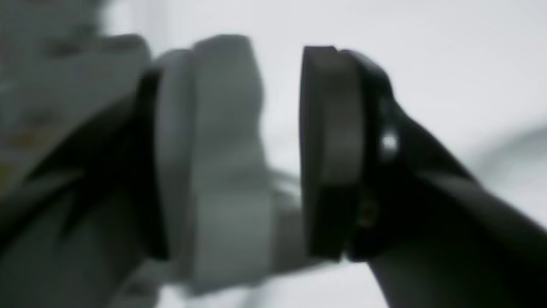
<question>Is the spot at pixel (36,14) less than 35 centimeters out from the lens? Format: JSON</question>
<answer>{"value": true}</answer>
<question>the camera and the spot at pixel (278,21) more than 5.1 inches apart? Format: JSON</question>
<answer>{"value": true}</answer>
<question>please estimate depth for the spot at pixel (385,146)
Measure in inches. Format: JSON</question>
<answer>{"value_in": 3.4}</answer>
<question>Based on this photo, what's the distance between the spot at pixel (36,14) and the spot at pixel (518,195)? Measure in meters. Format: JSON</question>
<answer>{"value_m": 0.197}</answer>
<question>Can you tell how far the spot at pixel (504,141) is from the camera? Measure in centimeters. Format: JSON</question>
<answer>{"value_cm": 19.4}</answer>
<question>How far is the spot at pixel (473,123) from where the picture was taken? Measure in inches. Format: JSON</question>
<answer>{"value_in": 7.6}</answer>
